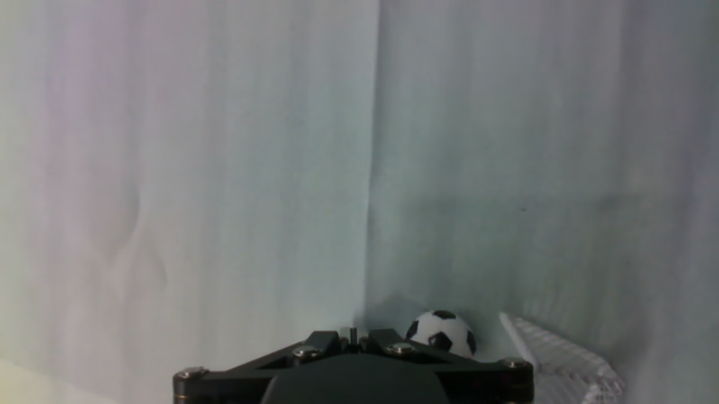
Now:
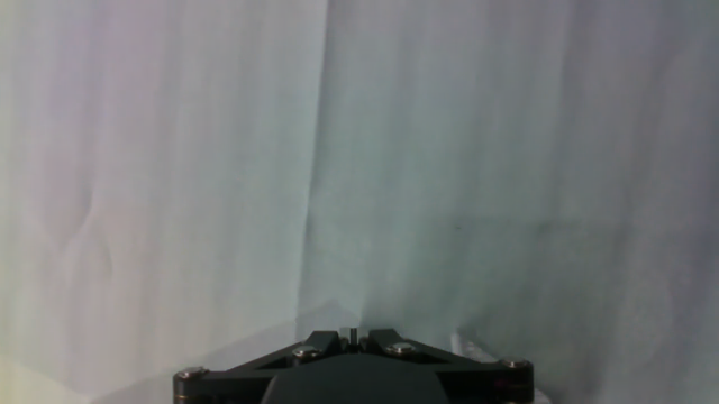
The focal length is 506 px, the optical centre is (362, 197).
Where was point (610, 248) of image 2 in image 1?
[675, 220]
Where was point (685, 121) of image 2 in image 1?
out of view
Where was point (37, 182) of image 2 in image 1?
[78, 192]
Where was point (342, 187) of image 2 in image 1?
[402, 177]
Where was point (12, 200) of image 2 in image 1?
[52, 212]
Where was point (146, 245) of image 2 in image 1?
[200, 249]
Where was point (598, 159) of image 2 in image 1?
[660, 132]
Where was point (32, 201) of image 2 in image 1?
[73, 212]
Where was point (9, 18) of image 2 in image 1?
[35, 18]
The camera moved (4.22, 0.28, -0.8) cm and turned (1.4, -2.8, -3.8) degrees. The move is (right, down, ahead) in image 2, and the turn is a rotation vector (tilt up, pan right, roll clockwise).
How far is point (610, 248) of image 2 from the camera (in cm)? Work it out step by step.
Match in image 1: (675, 220)
Lens distortion: small
Corrected for the turn = (675, 220) rotated by (-1.4, 2.8, 3.8) degrees = (708, 256)
Shift in x = 708 − 610 = 98 px
Pixels from centre = 708 − 362 = 346 px
Depth = (focal length × move right − pixels from centre × move ahead) / shift = (506 × 4.22 − 346 × (-0.8)) / 98 = (2135.32 − (-276.8)) / 98 = 2412.12 / 98 = 24.6 cm
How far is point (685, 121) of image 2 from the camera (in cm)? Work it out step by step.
Match in image 1: out of view, so can't triangulate
Depth by eye ≈ 24.0 cm
